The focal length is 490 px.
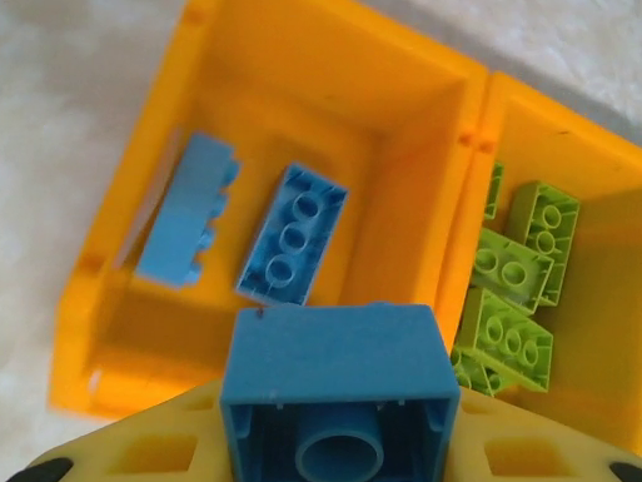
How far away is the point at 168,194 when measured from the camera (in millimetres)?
202

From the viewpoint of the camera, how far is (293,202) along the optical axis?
0.229 metres

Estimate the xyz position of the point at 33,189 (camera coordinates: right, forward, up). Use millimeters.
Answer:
(-126, 217, 23)

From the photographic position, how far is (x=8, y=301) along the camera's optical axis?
0.211 meters

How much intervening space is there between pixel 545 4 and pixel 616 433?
26.5 centimetres

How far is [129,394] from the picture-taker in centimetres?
18.3

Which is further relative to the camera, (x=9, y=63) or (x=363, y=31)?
(x=9, y=63)

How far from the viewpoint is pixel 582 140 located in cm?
21.9

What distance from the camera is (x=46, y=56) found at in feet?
0.731

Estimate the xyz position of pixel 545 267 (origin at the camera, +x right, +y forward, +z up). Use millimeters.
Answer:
(118, 256, -14)

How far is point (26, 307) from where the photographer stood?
8.38 inches

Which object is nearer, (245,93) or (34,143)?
(34,143)

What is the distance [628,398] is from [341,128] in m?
0.191

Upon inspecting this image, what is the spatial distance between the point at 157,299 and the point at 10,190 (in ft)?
0.255

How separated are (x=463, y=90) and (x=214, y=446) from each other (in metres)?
0.176

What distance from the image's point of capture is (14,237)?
0.700 feet

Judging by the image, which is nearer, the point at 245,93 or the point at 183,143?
the point at 183,143
